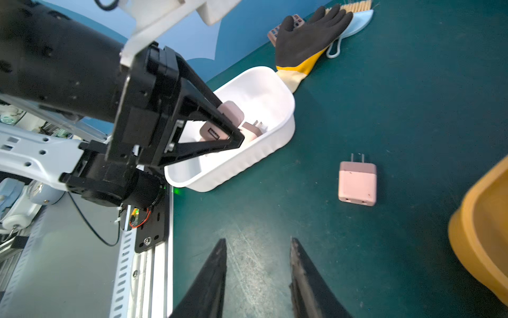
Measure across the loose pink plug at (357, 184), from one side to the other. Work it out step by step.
True size ≈ 5.0 cm
Edge pixels: (357, 203), (358, 162)
Size in the image = √((358 - 357)² + (203 - 162)²) = 41 px
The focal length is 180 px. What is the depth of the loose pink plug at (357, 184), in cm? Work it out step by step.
Distance = focal length × true size / size in the image = 180 × 5.0 / 41 = 22.0 cm
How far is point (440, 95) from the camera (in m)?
0.258
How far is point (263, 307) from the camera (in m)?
0.222
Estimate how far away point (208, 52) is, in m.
0.496
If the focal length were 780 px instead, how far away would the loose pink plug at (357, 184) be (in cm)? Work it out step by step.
Distance = focal length × true size / size in the image = 780 × 5.0 / 41 = 95.1 cm
